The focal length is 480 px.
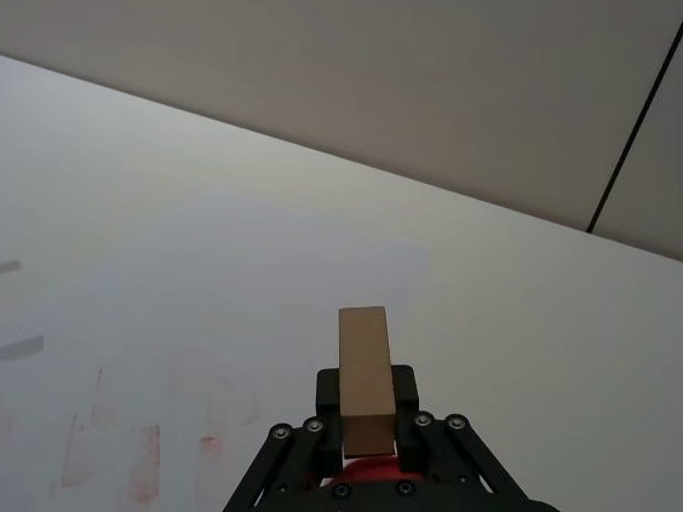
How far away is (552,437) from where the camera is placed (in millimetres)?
259

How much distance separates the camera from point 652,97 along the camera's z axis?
15.55 inches

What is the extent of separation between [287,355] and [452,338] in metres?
0.108

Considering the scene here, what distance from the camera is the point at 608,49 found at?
39.1cm

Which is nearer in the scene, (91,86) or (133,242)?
(133,242)

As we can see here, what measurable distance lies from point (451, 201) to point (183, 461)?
0.324m

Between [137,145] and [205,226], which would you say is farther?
[137,145]

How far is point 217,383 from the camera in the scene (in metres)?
0.269

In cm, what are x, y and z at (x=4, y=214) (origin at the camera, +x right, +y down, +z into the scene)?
(-25.6, -3.1, 36.7)

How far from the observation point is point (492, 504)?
0.336 ft

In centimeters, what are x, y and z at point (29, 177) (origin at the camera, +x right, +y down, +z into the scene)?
(-26.5, -6.7, 40.9)

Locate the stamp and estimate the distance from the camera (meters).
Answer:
[366, 374], 0.159 meters

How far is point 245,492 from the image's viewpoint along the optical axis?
119 millimetres

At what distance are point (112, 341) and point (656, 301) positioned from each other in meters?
0.390

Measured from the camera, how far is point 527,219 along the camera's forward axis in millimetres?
442

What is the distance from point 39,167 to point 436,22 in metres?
0.381

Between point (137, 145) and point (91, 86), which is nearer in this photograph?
point (137, 145)

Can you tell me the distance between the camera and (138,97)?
569mm
